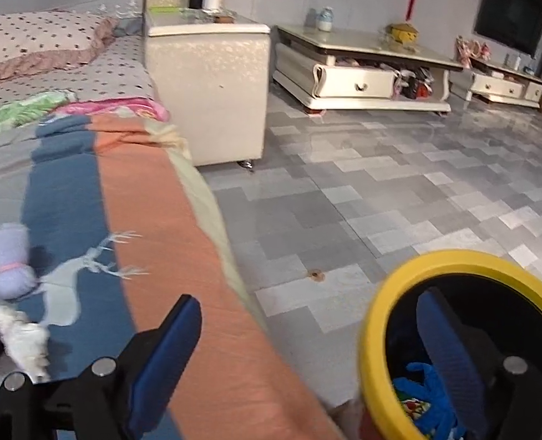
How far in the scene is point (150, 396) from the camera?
7.7 cm

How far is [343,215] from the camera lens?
1261 mm

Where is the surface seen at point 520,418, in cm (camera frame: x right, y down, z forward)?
(5.1, 4.3, 4.9)

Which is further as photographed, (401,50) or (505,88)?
(505,88)

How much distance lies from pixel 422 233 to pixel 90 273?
118.3 centimetres

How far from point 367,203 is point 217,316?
1134mm

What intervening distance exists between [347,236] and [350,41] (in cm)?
141.4

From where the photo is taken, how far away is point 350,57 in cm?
181.2

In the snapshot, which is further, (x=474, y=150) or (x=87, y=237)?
(x=474, y=150)

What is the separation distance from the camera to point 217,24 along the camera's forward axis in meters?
1.062

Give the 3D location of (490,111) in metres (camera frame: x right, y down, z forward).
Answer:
(2.198, -1.108, 2.811)

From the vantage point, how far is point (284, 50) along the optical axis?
2.108 metres

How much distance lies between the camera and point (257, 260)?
1054 millimetres

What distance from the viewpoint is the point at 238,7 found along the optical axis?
198.7cm

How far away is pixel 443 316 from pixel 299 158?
4.963 ft

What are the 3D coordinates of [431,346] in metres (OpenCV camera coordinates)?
(0.051, 0.042, 0.097)

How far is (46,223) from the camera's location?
0.370 meters

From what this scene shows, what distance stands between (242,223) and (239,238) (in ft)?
0.244

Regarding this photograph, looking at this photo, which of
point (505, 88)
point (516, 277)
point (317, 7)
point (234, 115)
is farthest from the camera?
point (505, 88)

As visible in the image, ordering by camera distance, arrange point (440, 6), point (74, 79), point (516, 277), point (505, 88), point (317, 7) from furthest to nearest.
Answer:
point (505, 88) → point (440, 6) → point (317, 7) → point (74, 79) → point (516, 277)

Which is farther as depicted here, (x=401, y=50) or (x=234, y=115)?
(x=401, y=50)

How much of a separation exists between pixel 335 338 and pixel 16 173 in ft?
2.687

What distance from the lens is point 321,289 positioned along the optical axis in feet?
3.217
